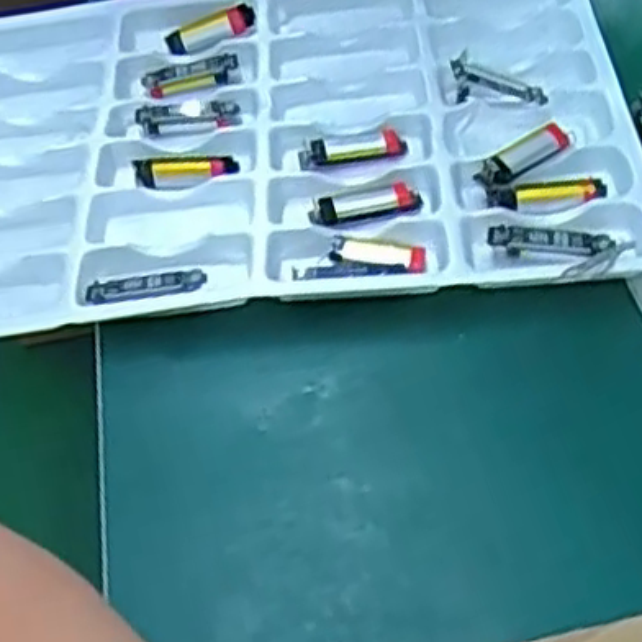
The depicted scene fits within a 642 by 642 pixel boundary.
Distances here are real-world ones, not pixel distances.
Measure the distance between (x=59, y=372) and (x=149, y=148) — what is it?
187 millimetres

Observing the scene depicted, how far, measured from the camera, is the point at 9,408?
60.3 cm

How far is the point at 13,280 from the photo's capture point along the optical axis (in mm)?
639

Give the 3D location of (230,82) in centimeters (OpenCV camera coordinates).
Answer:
(-6.5, -17.0, 73.9)

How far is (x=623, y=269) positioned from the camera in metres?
0.569

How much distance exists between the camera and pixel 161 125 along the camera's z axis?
71.9 cm

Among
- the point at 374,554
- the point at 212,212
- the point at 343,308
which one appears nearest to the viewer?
the point at 374,554

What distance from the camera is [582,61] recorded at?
2.377ft

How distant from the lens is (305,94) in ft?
2.382

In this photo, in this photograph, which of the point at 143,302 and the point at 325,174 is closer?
the point at 143,302

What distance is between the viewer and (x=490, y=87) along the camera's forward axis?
0.703 meters

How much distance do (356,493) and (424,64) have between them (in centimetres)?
34.1

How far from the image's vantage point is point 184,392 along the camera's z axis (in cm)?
55.9

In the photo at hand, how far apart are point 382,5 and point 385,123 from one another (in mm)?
135

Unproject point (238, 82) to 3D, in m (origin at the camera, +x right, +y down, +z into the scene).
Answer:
(-0.059, -0.170, 0.738)

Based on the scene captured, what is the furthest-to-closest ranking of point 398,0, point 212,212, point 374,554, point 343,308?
point 398,0, point 212,212, point 343,308, point 374,554

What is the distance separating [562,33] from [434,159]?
0.557 feet

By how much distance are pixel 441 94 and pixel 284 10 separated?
0.518ft

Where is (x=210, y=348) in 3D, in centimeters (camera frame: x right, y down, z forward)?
(-6.1, 1.5, 57.6)

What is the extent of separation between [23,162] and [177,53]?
14.3cm

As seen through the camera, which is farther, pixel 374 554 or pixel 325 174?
pixel 325 174

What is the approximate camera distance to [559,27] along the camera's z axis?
745 millimetres
